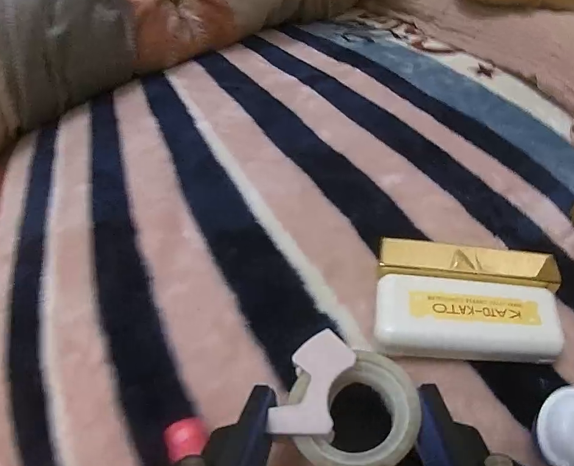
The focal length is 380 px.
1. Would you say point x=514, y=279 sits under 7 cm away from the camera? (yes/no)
No.
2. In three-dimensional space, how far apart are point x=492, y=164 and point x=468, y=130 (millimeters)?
47 mm.
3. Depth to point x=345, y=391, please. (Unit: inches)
5.2 in.
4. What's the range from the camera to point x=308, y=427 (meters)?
0.098 m.
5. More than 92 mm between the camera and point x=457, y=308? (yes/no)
Yes.
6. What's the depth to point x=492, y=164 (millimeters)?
229 mm.
